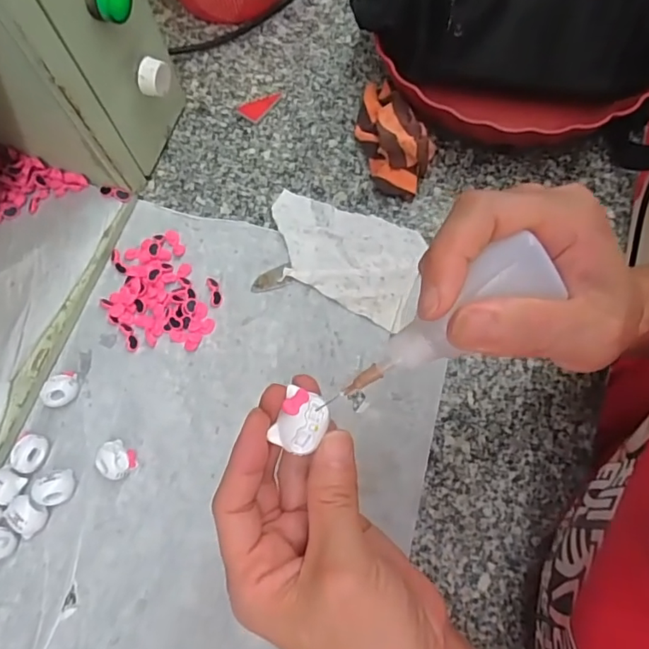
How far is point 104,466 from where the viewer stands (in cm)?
35.3

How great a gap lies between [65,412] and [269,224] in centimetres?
21.0

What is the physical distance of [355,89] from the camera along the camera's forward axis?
472 mm

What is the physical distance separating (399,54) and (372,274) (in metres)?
0.185

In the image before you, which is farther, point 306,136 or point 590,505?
point 306,136

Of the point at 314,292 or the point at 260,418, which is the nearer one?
the point at 260,418

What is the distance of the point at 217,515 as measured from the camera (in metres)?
0.214

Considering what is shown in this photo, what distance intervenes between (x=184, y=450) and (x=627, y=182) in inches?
16.20

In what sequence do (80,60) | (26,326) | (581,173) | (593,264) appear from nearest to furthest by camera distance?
(593,264) → (80,60) → (26,326) → (581,173)

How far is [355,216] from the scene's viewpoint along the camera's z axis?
1.398ft

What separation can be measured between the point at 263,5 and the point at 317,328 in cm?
32.8

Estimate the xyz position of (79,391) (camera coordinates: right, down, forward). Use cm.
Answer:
(-17.9, 4.9, 38.3)

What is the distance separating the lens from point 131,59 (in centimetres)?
37.3

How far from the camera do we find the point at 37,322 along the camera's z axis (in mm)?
384

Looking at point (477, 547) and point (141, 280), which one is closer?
point (477, 547)

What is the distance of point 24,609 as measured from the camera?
34.2 centimetres

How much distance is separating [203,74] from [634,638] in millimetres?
502

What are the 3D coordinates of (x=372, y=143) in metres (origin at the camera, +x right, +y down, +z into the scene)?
(0.040, -0.151, 0.435)

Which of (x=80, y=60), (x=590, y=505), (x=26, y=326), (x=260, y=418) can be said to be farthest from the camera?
(x=26, y=326)

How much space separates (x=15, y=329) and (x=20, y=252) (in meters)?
0.063

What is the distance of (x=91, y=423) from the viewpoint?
37.7cm

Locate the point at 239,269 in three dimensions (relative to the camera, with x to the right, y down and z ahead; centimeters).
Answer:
(-6.8, -4.4, 41.5)

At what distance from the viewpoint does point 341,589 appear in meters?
0.186
